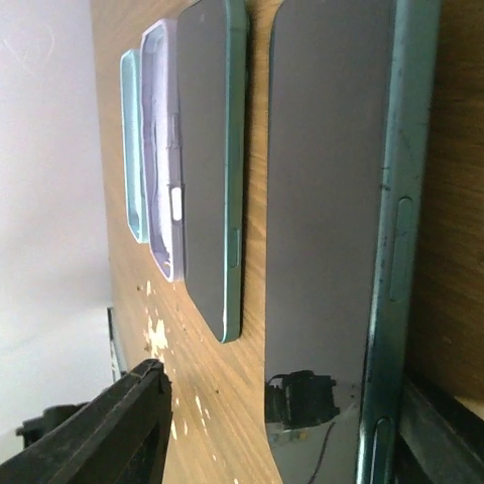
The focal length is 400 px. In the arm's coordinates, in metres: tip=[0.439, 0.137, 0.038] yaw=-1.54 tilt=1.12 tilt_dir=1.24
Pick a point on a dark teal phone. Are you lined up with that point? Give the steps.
Dark teal phone: pixel (212, 27)
Spot straight below the gripper: (313, 368)
Gap right in the picture ≈ -0.069 m
Gap up in the picture ≈ 0.106 m
Picture right, in the arm's axes = (cos(yaw), sin(yaw)) = (cos(-1.54), sin(-1.54)) = (0.031, -1.000)
Picture up, in the arm's axes = (-sin(yaw), cos(yaw)) = (1.000, 0.031)
Move = gap right * picture right + gap up * picture up = -0.069 * (0.031, -1.000) + 0.106 * (1.000, 0.031) = (0.104, 0.072) m
Target = tip + move = (0.439, 0.137) + (0.104, 0.072) = (0.543, 0.209) m
Length of the move = sqrt(0.104^2 + 0.072^2) = 0.126 m
Lined up (within 0.02 m)? 0.126 >= 0.02, so no
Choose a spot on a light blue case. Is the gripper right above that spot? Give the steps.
Light blue case: pixel (131, 61)
Spot straight below the gripper: (313, 368)
Gap right in the picture ≈ -0.271 m
Gap up in the picture ≈ 0.151 m
Picture right, in the arm's axes = (cos(yaw), sin(yaw)) = (cos(-1.54), sin(-1.54)) = (0.031, -1.000)
Picture up, in the arm's axes = (-sin(yaw), cos(yaw)) = (1.000, 0.031)
Move = gap right * picture right + gap up * picture up = -0.271 * (0.031, -1.000) + 0.151 * (1.000, 0.031) = (0.143, 0.276) m
Target = tip + move = (0.439, 0.137) + (0.143, 0.276) = (0.582, 0.413) m
Length of the move = sqrt(0.143^2 + 0.276^2) = 0.311 m
Lined up (within 0.02 m)? 0.311 >= 0.02, so no
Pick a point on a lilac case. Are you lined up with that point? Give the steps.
Lilac case: pixel (155, 146)
Spot straight below the gripper: (313, 368)
Gap right in the picture ≈ -0.211 m
Gap up in the picture ≈ 0.077 m
Picture right, in the arm's axes = (cos(yaw), sin(yaw)) = (cos(-1.54), sin(-1.54)) = (0.031, -1.000)
Picture up, in the arm's axes = (-sin(yaw), cos(yaw)) = (1.000, 0.031)
Move = gap right * picture right + gap up * picture up = -0.211 * (0.031, -1.000) + 0.077 * (1.000, 0.031) = (0.070, 0.213) m
Target = tip + move = (0.439, 0.137) + (0.070, 0.213) = (0.509, 0.350) m
Length of the move = sqrt(0.070^2 + 0.213^2) = 0.224 m
Lined up (within 0.02 m)? 0.224 >= 0.02, so no
